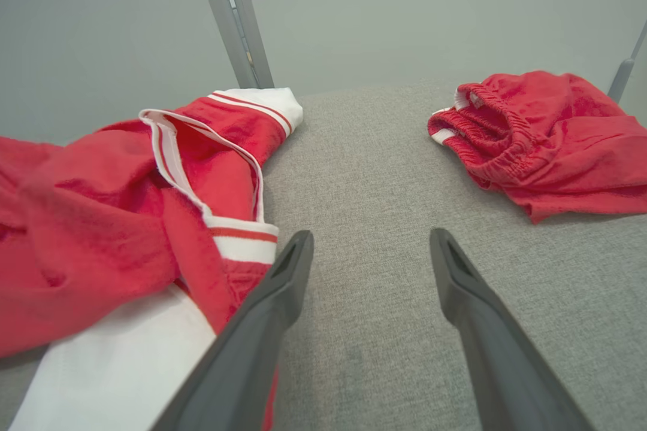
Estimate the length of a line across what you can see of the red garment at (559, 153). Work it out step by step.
Actual size: about 15.4 cm
Opposite edges: (466, 84), (639, 212)
Apparent size = sqrt((639 - 466)^2 + (212 - 84)^2) = 215 px
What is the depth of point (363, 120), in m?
0.317
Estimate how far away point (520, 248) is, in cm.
18.6
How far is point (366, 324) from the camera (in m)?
0.159
